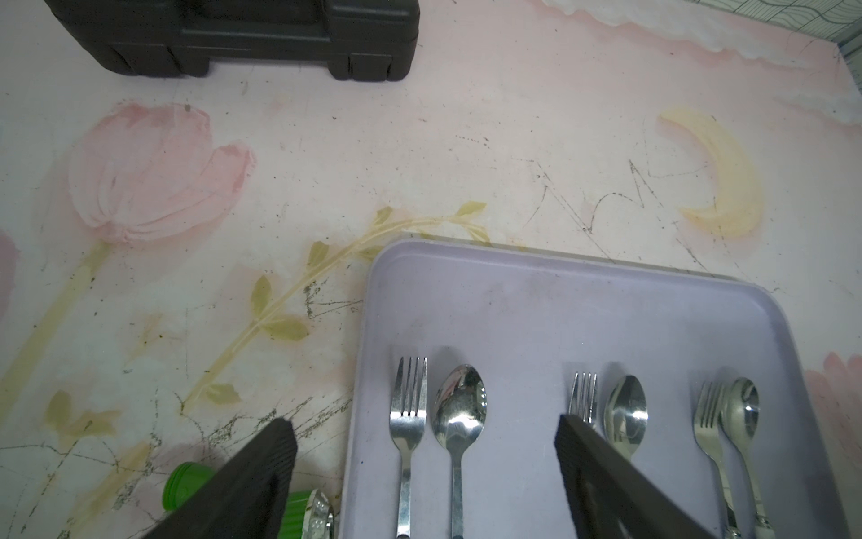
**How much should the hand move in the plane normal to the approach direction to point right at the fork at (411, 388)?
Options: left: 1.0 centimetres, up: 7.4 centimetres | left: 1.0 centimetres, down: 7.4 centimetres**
left: 1.0 centimetres, down: 7.4 centimetres

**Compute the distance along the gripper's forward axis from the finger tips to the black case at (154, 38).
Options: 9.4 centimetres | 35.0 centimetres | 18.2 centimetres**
18.2 centimetres

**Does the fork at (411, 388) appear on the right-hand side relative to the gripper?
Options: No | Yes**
No

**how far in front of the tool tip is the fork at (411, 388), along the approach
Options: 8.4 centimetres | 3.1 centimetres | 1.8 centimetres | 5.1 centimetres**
8.4 centimetres

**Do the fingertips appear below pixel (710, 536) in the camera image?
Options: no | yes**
no

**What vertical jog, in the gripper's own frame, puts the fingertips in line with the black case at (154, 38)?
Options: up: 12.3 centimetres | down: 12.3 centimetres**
up: 12.3 centimetres

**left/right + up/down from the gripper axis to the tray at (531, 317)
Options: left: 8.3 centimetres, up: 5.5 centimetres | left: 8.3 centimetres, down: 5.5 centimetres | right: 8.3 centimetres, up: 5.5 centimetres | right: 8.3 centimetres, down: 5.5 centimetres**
right: 8.3 centimetres, down: 5.5 centimetres

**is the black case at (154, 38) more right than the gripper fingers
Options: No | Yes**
No

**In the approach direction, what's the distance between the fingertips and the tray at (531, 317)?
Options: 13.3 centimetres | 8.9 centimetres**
13.3 centimetres

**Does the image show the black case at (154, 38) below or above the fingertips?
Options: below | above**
above

